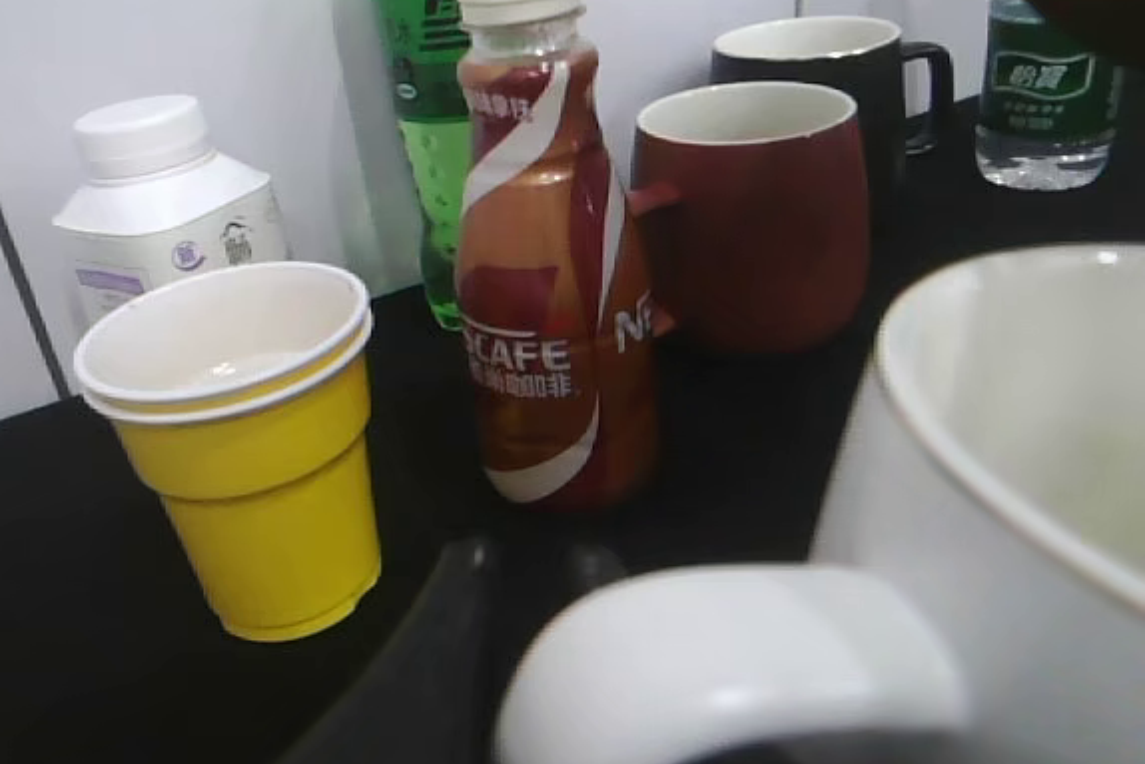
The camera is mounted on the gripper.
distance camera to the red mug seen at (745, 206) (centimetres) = 33.1
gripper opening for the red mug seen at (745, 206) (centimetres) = 7.8
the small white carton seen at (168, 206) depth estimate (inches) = 11.5
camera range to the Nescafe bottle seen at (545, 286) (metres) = 0.256
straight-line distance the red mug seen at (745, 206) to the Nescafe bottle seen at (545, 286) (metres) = 0.108
